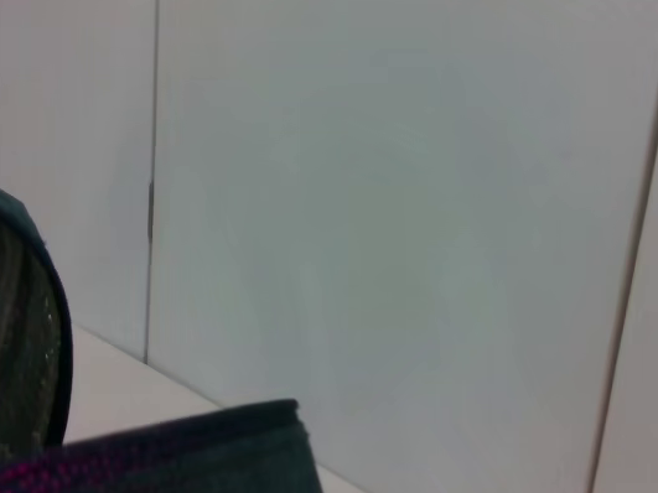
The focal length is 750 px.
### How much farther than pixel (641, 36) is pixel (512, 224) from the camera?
approx. 0.052 m

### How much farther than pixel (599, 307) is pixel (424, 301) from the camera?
approx. 0.073 m

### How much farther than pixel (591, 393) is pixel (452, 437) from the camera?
approx. 0.063 m

